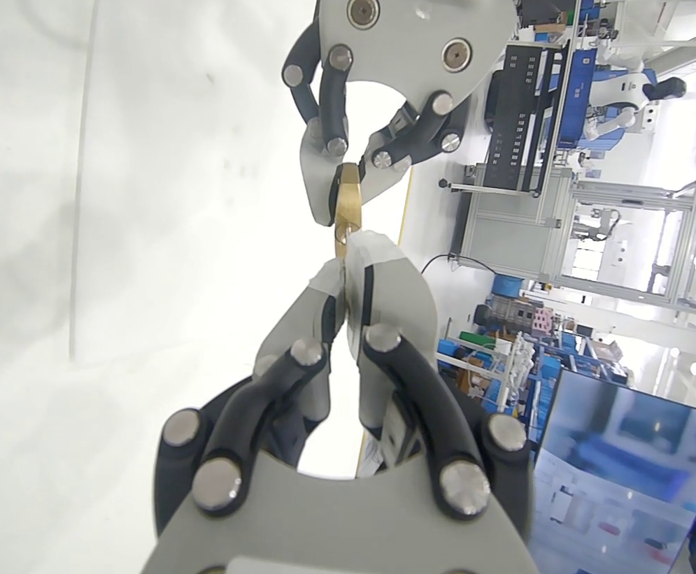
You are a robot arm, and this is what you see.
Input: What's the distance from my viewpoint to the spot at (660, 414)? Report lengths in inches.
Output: It's 66.1 inches away.
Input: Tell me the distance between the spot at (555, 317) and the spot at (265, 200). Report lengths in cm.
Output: It comes to 683.1 centimeters.
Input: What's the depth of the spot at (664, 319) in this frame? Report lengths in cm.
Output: 544.4 centimeters from the camera.
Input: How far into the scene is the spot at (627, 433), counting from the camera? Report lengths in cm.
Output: About 175.6 centimeters from the camera.
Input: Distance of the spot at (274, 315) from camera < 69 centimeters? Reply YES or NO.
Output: YES
